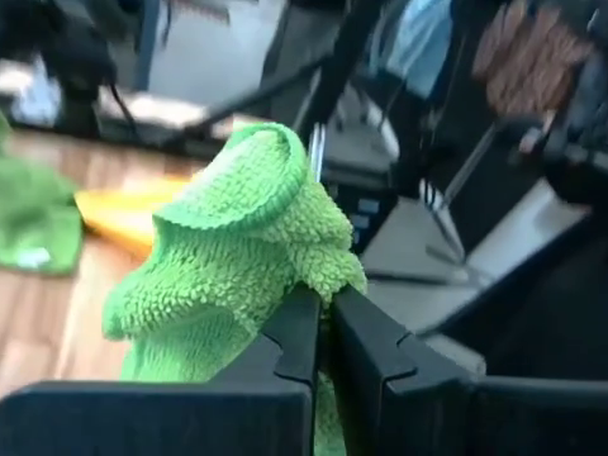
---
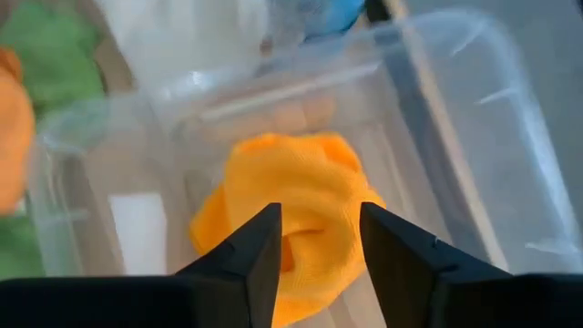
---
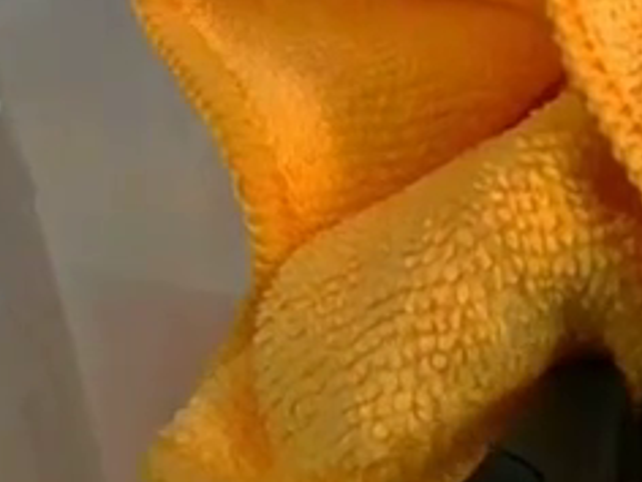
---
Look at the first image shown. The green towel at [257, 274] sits 4 inches from the camera.
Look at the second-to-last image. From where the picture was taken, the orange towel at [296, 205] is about 8 inches away.
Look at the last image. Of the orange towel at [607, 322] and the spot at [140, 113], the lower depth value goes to the orange towel at [607, 322].
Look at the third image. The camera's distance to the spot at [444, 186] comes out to 4 inches.
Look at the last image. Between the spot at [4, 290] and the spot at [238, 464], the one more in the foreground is the spot at [238, 464].
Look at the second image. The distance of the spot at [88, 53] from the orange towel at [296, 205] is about 11 inches.
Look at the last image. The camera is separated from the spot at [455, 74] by 5 inches.
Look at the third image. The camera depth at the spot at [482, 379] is 4 inches.
